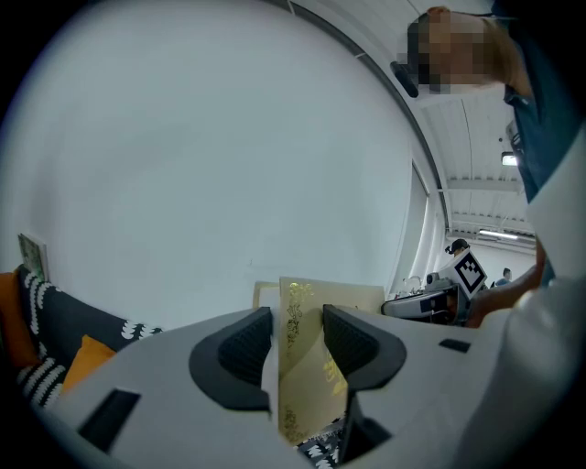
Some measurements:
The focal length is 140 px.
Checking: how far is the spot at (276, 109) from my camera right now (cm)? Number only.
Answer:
42.1
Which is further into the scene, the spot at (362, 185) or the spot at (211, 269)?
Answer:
spot at (362, 185)
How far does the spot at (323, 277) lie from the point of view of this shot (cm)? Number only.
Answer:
60.7
